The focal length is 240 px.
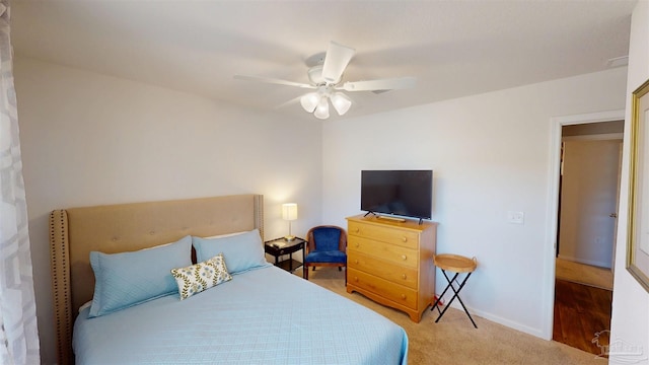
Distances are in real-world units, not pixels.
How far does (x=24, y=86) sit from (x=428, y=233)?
3691 mm

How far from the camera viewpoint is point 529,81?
88.5 inches

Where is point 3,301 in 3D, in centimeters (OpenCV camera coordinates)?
(-122, 45, 93)

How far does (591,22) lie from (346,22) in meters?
1.35

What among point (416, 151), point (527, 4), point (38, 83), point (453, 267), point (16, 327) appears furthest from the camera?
point (416, 151)

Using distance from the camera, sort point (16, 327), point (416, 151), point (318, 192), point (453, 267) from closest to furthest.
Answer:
1. point (16, 327)
2. point (453, 267)
3. point (416, 151)
4. point (318, 192)

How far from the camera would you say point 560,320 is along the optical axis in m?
2.55

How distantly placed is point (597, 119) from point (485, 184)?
97cm

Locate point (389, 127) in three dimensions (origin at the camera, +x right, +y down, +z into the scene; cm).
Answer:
(88, -75, 330)

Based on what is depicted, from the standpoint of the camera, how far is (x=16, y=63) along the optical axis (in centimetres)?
172

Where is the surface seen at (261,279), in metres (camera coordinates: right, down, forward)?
(-0.58, 0.89, 2.25)

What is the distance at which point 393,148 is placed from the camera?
10.8 feet

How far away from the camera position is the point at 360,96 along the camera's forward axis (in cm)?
265

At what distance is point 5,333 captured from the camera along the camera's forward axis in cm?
93

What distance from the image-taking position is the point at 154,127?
2363 millimetres

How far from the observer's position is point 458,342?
90.1 inches

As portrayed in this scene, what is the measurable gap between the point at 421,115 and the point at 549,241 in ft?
5.93

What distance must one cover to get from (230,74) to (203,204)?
1364 millimetres

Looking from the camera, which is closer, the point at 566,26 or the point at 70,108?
the point at 566,26

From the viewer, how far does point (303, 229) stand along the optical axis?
3.86 metres

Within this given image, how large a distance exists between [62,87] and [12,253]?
1.59 metres

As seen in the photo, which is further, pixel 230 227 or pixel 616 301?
pixel 230 227

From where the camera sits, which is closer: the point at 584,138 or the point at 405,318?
the point at 405,318
